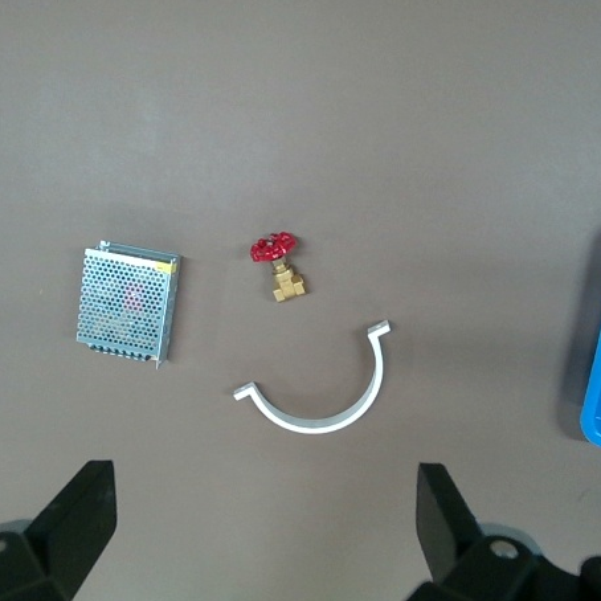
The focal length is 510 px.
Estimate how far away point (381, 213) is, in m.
0.58
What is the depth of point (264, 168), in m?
0.58
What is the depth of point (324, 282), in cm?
59.7
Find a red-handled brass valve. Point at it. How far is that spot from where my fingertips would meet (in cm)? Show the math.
Where the fingertips would meet: pixel (265, 490), depth ≈ 16.4 cm
Red-handled brass valve: pixel (272, 250), depth ≈ 55.2 cm
Forward = object depth - fingertip depth = 55.2 - 16.4 = 38.8 cm
Right of the fingertips ≈ -1.8 cm
Down from the fingertips ≈ -11.2 cm
Straight-line distance = √(forward² + right² + down²) = √(38.8² + (-1.8)² + (-11.2)²) = 40.4 cm
